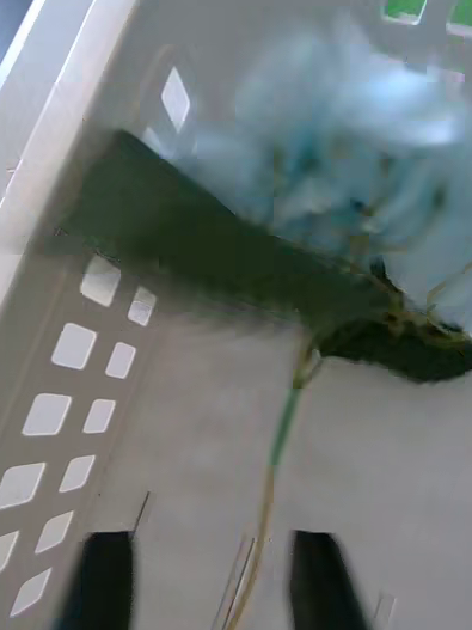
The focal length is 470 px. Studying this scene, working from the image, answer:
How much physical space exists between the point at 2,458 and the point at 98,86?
119 millimetres

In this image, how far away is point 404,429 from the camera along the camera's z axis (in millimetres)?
206

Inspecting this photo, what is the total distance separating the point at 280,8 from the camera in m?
0.197

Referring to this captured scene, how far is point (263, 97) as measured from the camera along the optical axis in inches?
5.92

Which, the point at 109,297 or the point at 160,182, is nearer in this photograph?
the point at 160,182

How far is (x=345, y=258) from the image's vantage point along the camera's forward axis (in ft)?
0.506

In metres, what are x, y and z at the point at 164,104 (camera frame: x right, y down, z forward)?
(-0.026, -0.078, 0.170)

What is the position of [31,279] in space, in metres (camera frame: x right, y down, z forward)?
(-0.060, -0.010, 0.134)

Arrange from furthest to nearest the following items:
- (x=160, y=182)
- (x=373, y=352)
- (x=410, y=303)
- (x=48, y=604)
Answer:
(x=48, y=604)
(x=373, y=352)
(x=410, y=303)
(x=160, y=182)

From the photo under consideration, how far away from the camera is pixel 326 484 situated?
0.673ft

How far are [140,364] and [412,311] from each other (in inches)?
4.84

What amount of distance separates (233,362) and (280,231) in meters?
0.079

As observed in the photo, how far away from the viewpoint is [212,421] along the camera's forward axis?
21.5 cm

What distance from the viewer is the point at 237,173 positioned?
0.537ft

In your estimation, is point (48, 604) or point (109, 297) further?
point (48, 604)

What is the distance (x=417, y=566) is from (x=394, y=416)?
0.199 ft

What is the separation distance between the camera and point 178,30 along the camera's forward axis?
166mm
